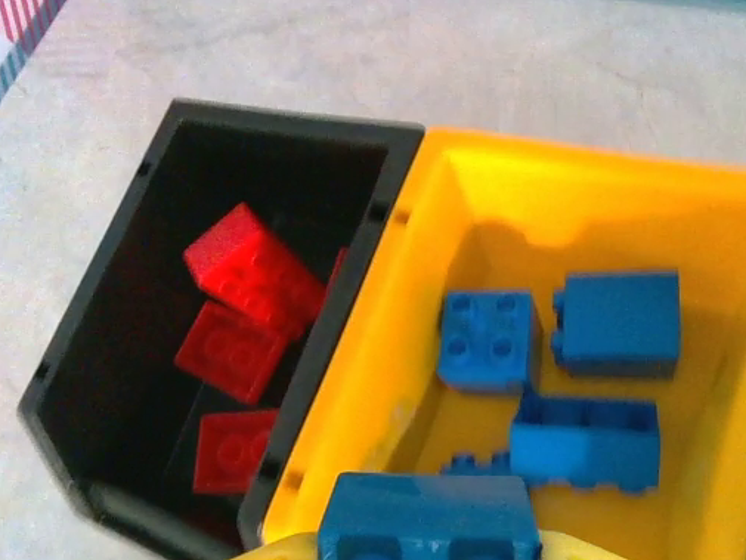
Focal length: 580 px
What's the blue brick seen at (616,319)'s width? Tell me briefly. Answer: roughly 4 cm
